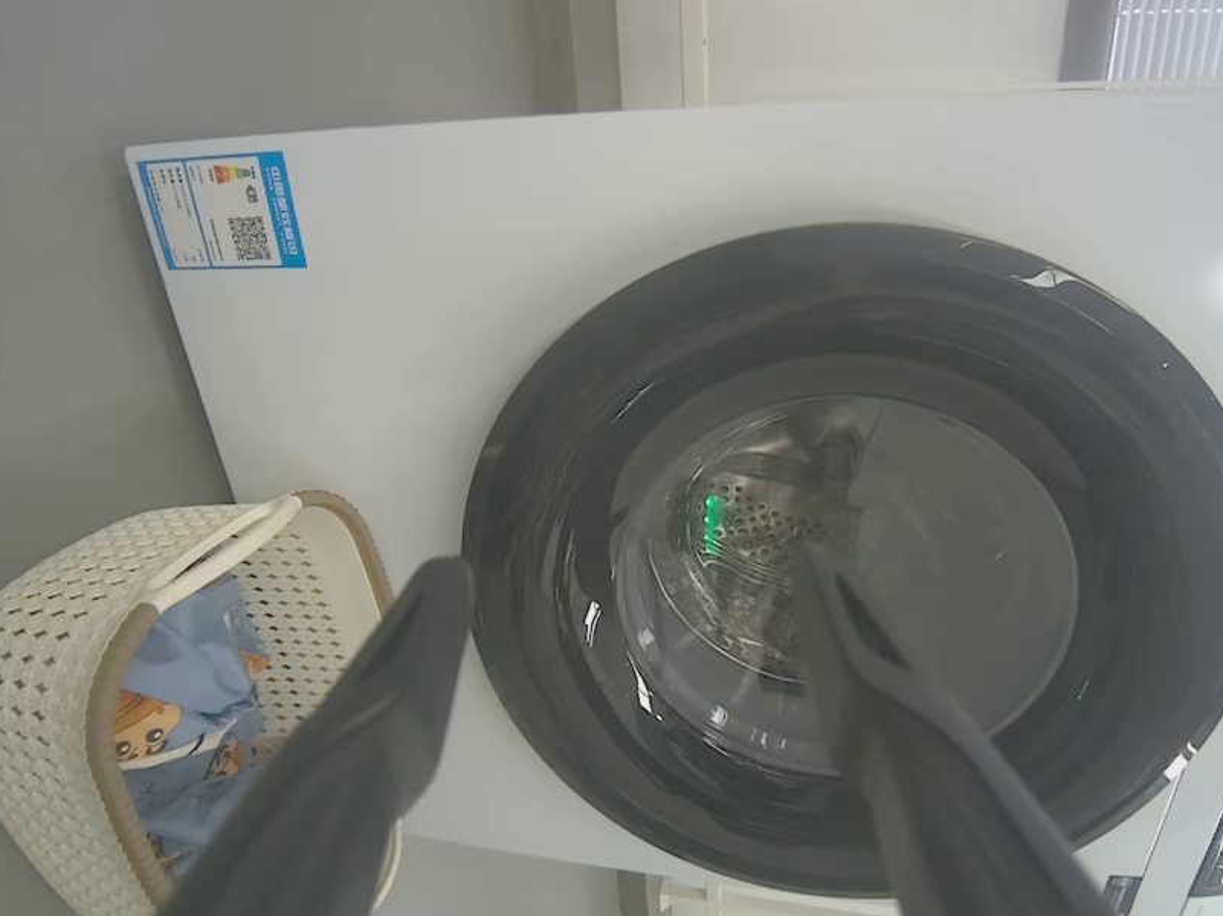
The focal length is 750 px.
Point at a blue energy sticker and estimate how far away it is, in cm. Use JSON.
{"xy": [216, 196], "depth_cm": 44.6}
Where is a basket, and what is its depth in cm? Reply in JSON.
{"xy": [38, 649], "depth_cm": 34.8}
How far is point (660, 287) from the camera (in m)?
0.395
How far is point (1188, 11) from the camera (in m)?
0.989
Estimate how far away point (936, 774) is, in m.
0.069
